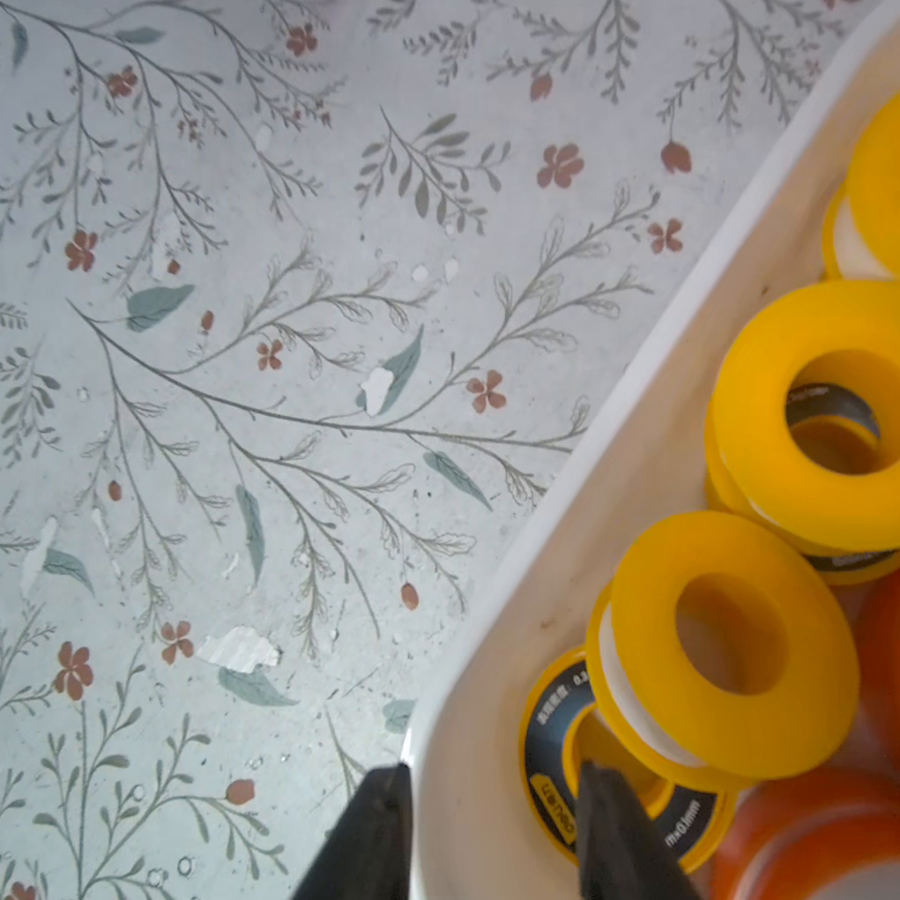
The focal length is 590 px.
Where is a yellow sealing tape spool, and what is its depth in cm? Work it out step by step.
Position in the image: (747, 719)
Endpoints: (591, 684), (844, 615)
Apparent span = sqrt((844 - 591)^2 + (684 - 615)^2) = 262 px
Actual span: about 6.0 cm
Depth = focal length * actual span / apparent span = 590 * 6.0 / 262 = 13.5 cm
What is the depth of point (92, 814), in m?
0.213
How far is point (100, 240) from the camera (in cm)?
25.7
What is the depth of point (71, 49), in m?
0.281
